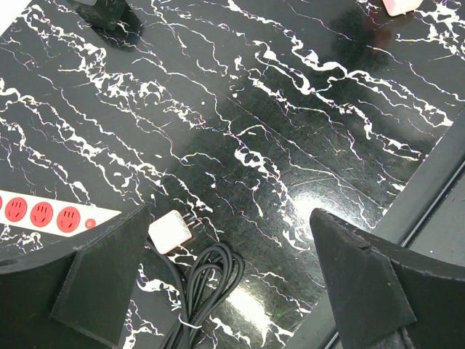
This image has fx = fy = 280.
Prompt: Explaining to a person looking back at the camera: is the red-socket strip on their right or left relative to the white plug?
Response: right

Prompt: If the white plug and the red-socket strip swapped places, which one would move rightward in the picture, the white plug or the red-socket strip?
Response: the red-socket strip

